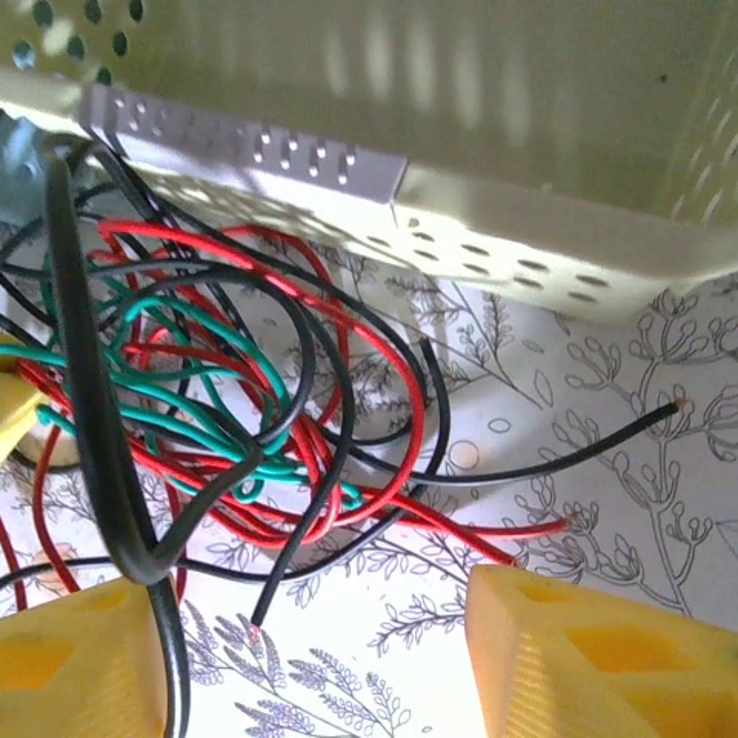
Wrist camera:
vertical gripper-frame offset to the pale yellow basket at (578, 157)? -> Up 5.3 centimetres
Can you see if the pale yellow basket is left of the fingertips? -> No
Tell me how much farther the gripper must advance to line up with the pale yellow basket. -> 12.7 centimetres
